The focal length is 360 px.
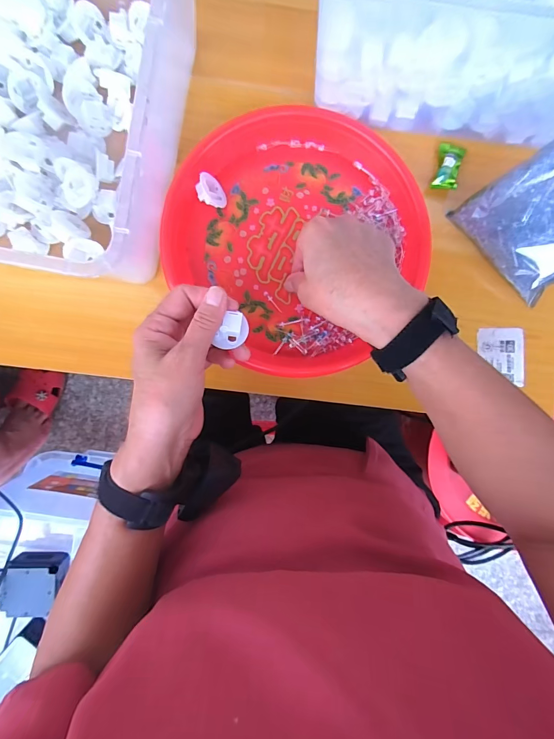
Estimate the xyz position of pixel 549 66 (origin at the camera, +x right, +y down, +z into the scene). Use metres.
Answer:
(0.200, -0.223, 0.262)

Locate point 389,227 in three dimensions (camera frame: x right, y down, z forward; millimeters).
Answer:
(110, -139, 349)

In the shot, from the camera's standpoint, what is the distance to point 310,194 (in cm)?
34.6

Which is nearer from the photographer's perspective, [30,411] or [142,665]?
[142,665]

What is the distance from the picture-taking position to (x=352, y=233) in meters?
0.26

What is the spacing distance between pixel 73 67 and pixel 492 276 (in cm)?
43.5

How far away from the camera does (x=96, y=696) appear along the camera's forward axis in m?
0.19

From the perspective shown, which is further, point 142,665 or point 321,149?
point 321,149

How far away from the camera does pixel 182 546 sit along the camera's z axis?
0.30 m

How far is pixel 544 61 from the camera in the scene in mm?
259

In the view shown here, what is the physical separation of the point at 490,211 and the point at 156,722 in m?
0.43

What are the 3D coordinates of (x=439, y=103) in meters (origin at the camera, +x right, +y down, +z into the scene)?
(0.141, -0.230, 0.308)

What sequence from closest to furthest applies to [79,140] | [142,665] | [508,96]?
[142,665], [508,96], [79,140]

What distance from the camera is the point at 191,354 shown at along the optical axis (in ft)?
0.79

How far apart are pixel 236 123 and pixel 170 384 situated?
0.26 meters

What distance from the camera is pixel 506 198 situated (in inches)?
12.15

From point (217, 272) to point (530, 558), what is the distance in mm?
341

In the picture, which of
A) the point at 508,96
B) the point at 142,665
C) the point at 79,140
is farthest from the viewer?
the point at 79,140

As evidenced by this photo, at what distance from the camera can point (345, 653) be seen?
0.19m

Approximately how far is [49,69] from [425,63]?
32.3cm

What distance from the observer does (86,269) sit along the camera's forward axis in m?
0.20

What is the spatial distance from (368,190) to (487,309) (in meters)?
0.17

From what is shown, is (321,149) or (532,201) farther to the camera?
(321,149)
